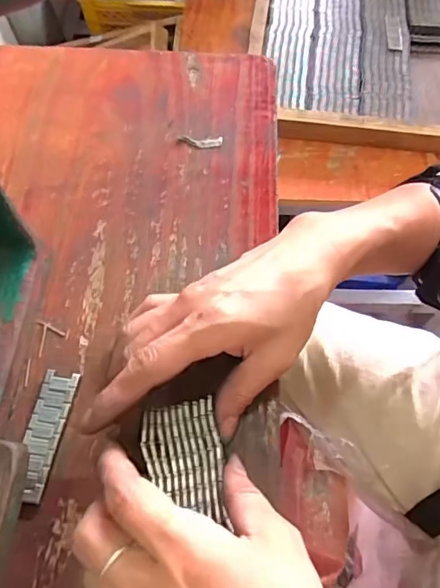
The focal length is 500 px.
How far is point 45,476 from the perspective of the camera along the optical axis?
285mm

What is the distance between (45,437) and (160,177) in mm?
181

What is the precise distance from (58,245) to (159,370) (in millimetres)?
142

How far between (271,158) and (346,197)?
259 mm

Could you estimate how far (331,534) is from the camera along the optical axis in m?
0.52

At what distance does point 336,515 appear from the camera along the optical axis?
524mm

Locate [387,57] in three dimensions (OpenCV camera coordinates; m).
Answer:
(0.227, -0.321, 0.640)

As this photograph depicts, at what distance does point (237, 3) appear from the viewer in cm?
73.0

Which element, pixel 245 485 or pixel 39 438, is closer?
pixel 245 485

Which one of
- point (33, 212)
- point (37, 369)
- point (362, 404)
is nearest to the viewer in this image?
point (37, 369)

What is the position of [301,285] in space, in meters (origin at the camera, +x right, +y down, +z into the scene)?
(0.043, -0.005, 0.259)

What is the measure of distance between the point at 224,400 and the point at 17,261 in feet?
0.50

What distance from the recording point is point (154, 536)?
20.4 centimetres

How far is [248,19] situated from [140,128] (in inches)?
18.11

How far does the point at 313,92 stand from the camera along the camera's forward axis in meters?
0.62

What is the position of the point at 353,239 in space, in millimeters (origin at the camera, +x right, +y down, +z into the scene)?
(76, -31, 278)

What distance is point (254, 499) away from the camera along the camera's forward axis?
0.24 m

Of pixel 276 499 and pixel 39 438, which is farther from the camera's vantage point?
pixel 276 499

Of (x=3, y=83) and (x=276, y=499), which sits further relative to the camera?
(x=276, y=499)

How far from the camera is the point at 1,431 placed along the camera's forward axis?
0.29 metres

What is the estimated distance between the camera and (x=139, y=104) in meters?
0.39

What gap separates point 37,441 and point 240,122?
9.89 inches

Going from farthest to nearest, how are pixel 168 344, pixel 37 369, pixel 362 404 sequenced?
pixel 362 404 → pixel 37 369 → pixel 168 344
